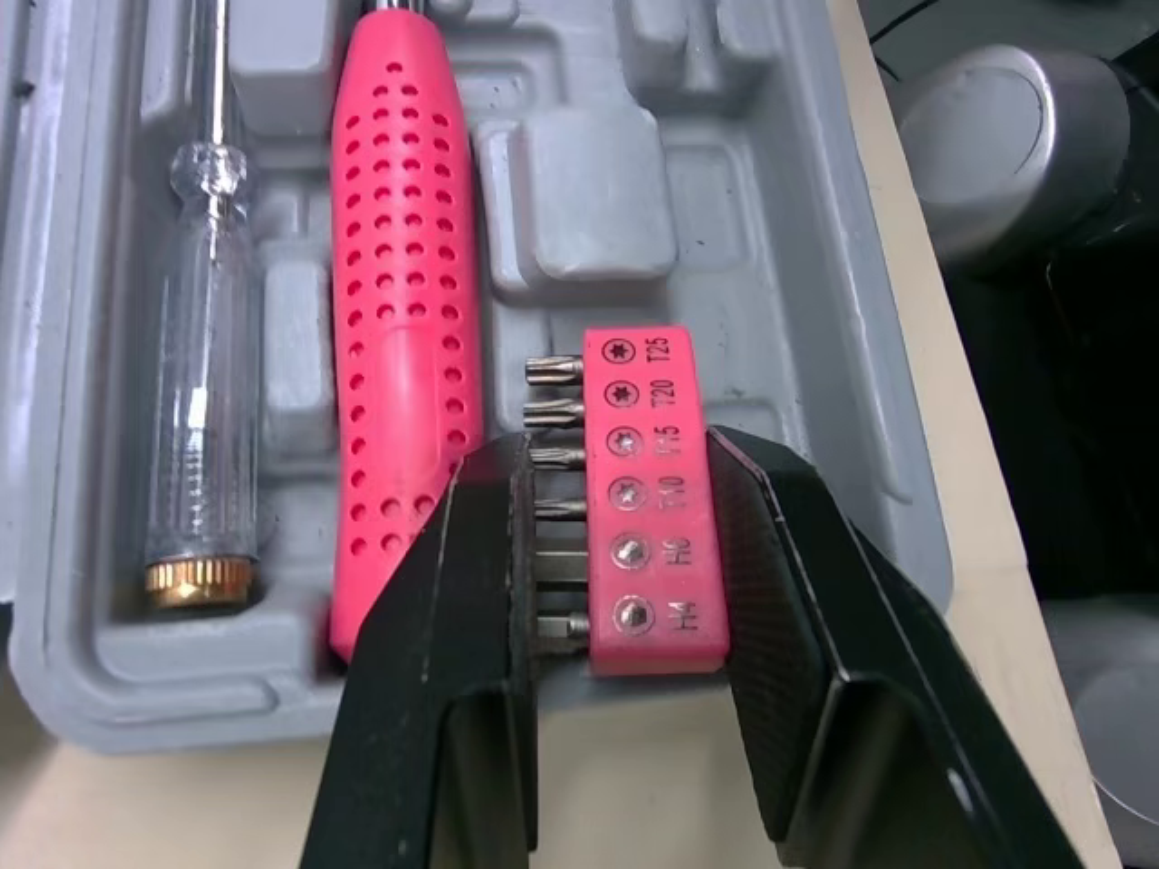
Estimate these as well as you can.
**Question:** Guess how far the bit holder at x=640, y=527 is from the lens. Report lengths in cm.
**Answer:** The depth is 8.9 centimeters.

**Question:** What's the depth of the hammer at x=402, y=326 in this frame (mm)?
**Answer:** It's roughly 99 millimeters from the lens.

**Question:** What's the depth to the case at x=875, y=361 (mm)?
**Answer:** That's 104 millimeters.

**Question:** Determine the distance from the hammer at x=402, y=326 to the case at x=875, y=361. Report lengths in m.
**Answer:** Roughly 0.068 meters in a straight line.

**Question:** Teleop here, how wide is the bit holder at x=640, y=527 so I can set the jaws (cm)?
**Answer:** I'd estimate 1.6 centimeters.

